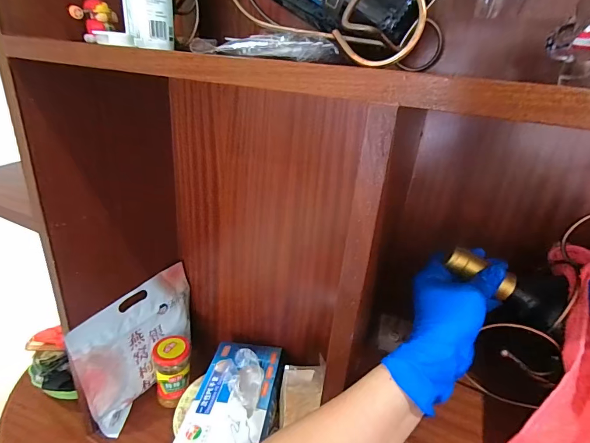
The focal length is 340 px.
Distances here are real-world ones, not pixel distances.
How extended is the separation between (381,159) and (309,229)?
0.501ft

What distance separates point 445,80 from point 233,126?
0.396m

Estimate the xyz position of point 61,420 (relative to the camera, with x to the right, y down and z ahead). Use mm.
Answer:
(-414, 351, 613)

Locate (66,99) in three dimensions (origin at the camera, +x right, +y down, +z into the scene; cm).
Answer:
(-27.7, -14.8, 41.3)

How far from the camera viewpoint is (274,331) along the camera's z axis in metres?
0.653

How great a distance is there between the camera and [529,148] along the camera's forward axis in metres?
0.390

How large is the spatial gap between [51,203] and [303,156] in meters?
0.338

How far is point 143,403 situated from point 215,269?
29.3 cm

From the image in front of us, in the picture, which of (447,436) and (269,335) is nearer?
(447,436)

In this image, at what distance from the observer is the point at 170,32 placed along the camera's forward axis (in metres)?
0.380

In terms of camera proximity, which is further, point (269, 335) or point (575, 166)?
point (269, 335)

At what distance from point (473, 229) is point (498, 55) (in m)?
0.203

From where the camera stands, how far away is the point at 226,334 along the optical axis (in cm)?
70.9

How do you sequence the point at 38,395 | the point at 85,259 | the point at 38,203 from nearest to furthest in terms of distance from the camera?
the point at 38,203
the point at 85,259
the point at 38,395

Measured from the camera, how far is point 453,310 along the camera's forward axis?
0.293 metres

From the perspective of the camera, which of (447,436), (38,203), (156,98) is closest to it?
(447,436)

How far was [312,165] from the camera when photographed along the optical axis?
0.506 metres

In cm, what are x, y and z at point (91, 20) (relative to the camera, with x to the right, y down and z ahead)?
(-23.7, -23.4, 39.6)

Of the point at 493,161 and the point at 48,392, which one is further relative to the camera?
the point at 48,392

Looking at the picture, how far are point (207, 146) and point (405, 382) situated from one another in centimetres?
45.7

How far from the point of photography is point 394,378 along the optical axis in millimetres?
279

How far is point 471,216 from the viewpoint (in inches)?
17.40

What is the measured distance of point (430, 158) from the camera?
43.9 centimetres
